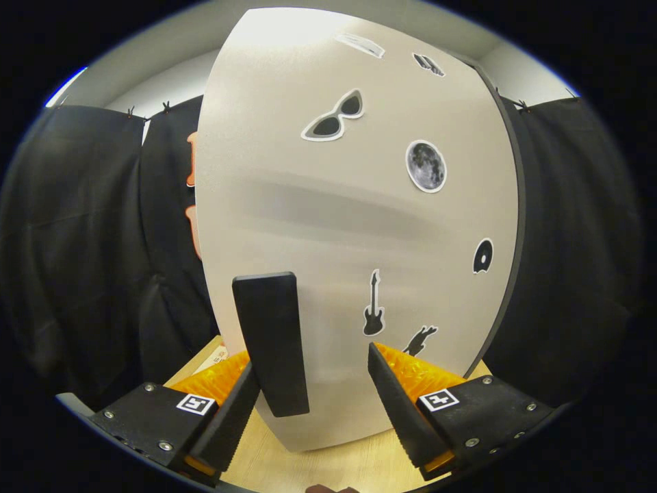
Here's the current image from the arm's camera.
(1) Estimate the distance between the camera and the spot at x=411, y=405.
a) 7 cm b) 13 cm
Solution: a
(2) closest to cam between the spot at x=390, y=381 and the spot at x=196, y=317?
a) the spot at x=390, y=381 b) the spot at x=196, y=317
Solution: a
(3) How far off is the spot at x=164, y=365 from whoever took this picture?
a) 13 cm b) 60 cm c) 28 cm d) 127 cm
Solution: b
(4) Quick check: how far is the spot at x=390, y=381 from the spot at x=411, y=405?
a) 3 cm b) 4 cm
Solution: a
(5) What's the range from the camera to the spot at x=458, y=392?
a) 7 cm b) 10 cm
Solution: a
